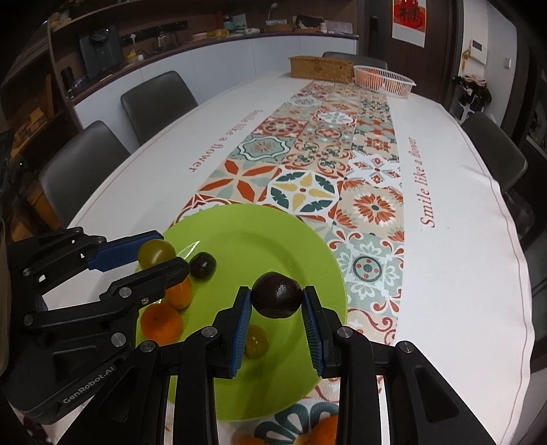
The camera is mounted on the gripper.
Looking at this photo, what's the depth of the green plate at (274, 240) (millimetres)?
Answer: 217 millimetres
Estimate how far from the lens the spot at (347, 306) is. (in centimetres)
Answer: 16.3 centimetres
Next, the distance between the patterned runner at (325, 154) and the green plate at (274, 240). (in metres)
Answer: 0.199 metres
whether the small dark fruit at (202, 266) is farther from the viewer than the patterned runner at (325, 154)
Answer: no
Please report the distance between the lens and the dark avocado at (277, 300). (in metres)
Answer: 0.111 metres
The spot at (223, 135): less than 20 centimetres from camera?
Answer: no
